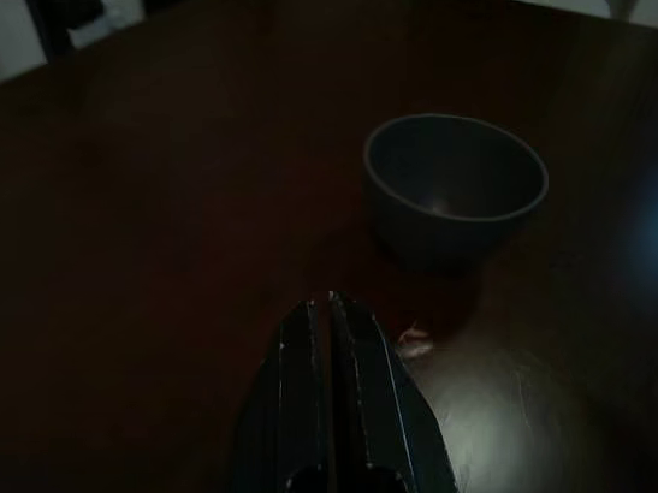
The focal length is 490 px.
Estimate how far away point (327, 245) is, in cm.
27.0
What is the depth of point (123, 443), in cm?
19.1
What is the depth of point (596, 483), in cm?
18.0
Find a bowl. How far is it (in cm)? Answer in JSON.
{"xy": [454, 186], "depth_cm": 27.0}
